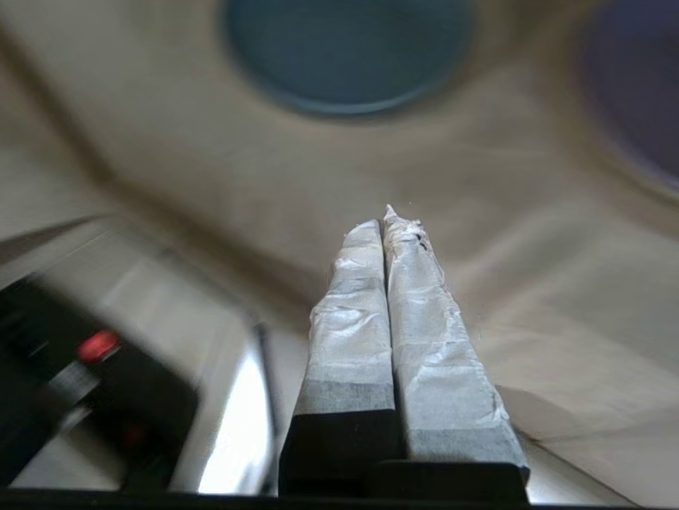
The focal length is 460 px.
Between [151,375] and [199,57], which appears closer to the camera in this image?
[199,57]

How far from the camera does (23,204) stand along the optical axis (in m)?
0.897

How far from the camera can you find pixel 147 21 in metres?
0.401

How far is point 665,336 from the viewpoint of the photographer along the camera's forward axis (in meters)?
0.340

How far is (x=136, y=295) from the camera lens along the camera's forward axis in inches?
21.27

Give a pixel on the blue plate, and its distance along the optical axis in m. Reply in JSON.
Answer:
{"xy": [347, 50], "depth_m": 0.361}

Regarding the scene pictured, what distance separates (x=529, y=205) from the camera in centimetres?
33.2

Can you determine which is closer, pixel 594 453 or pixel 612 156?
pixel 612 156

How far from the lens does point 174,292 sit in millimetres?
549

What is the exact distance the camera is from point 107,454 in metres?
0.451

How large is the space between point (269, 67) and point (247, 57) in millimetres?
21

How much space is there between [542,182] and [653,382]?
20.6 cm

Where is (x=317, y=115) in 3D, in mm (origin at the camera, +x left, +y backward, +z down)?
(18, -357, -109)

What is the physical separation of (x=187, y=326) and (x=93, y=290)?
0.123 metres

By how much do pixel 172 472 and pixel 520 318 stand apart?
0.365m

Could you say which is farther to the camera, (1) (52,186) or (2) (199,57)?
(1) (52,186)

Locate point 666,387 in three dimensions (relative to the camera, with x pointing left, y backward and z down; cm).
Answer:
(-27.6, -37.6, 11.2)

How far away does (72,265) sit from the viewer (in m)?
0.554
